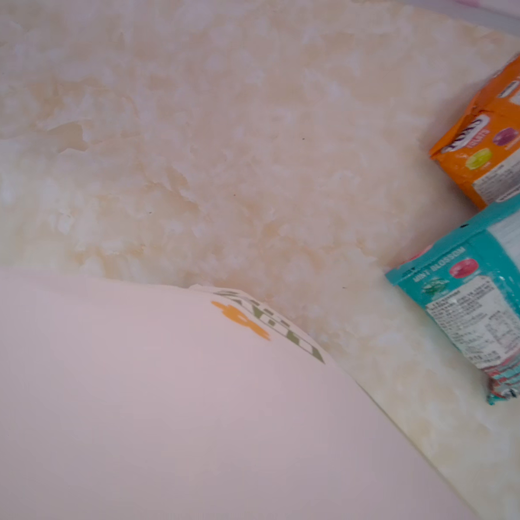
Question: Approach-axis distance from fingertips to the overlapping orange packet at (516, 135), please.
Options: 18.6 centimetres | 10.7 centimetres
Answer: 18.6 centimetres

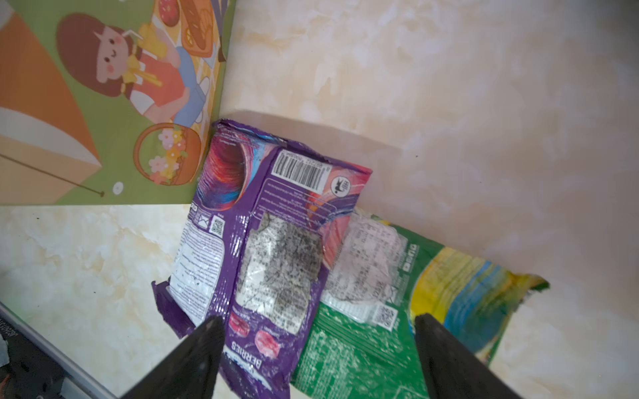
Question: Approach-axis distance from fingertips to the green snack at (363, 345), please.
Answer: 2.0 centimetres

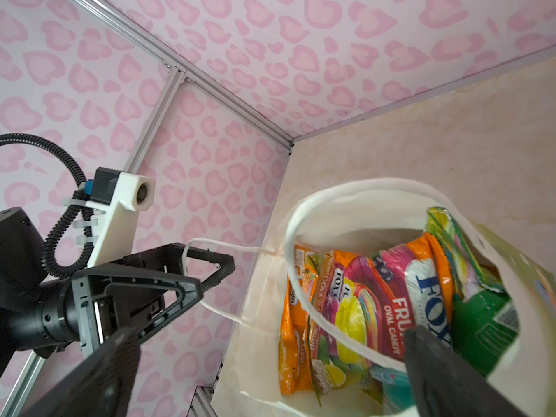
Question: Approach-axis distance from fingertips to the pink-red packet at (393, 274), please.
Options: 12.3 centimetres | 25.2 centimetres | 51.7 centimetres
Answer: 12.3 centimetres

